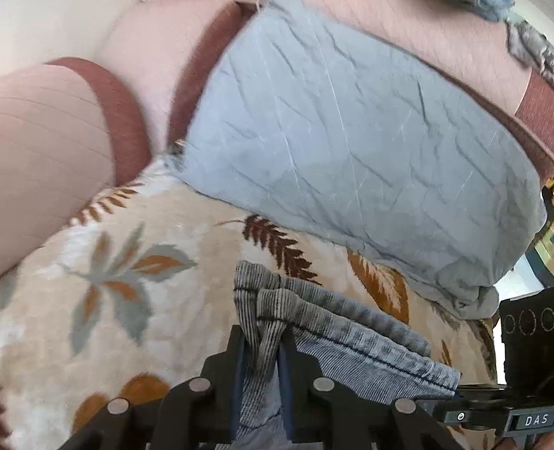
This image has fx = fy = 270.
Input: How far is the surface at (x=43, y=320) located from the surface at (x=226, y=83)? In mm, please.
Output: 392 mm
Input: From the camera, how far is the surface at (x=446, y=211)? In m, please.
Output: 0.349 m
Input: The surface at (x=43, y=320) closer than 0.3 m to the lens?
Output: Yes
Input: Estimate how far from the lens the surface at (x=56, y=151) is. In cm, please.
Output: 24.1 cm
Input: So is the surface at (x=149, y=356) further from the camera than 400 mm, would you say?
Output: No
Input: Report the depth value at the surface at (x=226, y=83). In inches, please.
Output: 14.5 in
